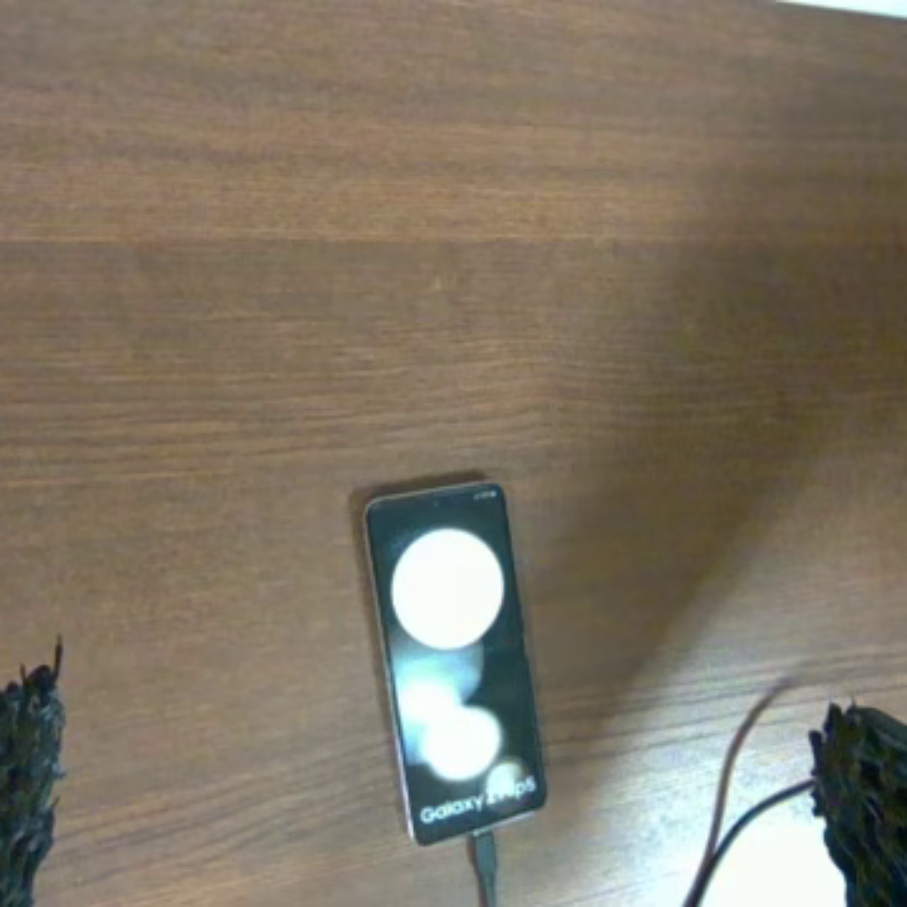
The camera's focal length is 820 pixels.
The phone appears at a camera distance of 15.4 inches.
